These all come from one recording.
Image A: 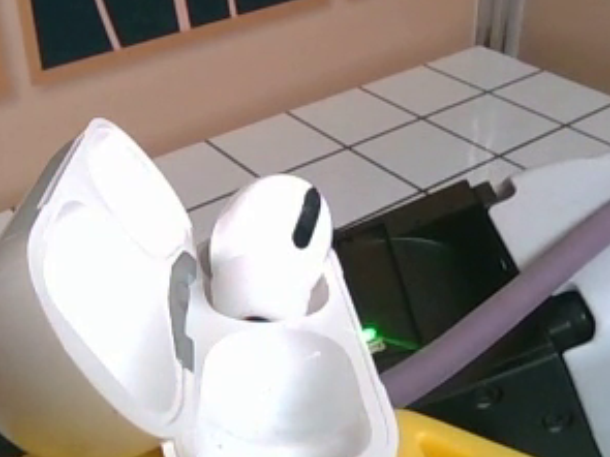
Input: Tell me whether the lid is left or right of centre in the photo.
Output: left
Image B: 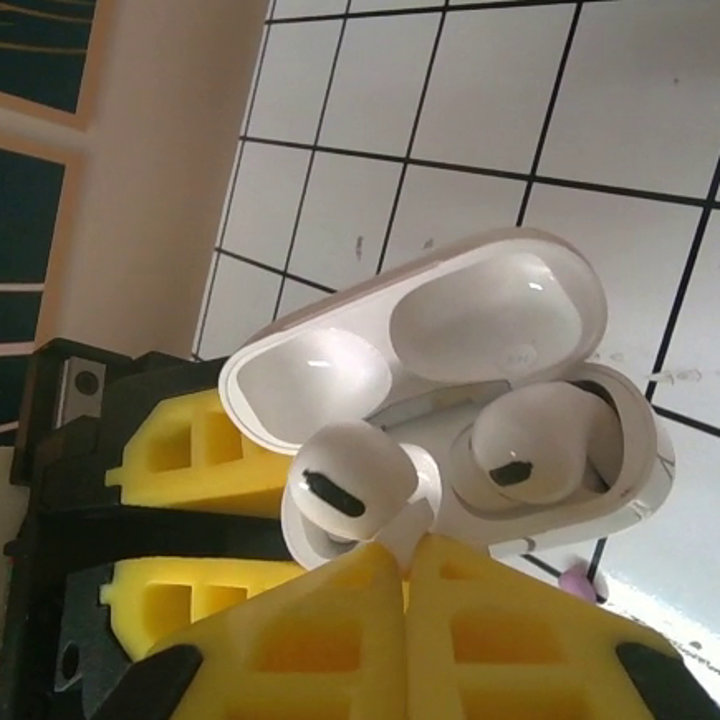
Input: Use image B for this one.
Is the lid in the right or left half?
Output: right
